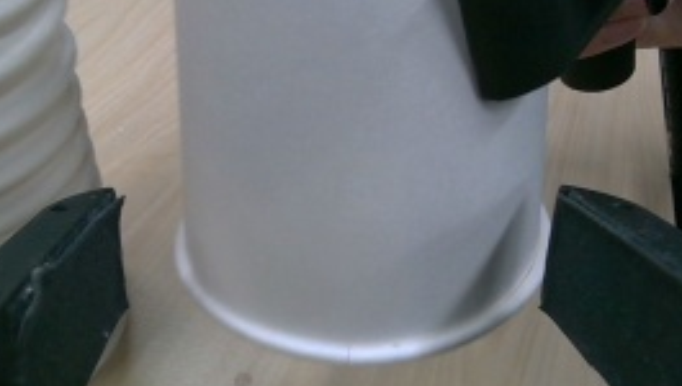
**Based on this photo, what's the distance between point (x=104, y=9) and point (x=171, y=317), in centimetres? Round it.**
28 centimetres

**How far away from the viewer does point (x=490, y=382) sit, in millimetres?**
215 millimetres

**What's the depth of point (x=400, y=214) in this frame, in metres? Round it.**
0.10 metres

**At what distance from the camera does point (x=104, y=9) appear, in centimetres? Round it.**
40 centimetres

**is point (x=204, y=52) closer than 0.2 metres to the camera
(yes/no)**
Yes

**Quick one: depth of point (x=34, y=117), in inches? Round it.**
5 inches

